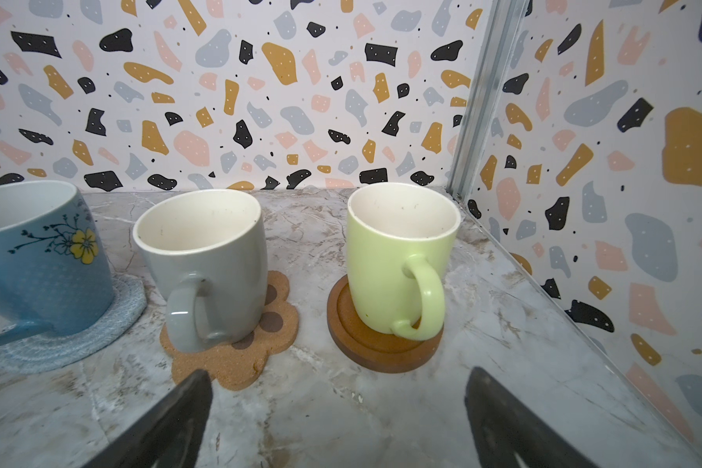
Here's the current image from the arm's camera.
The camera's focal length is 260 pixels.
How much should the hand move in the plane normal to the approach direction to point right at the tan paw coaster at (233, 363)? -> 81 mm to the left and 93 mm down
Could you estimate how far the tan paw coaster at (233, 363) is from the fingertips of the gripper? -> roughly 148 mm
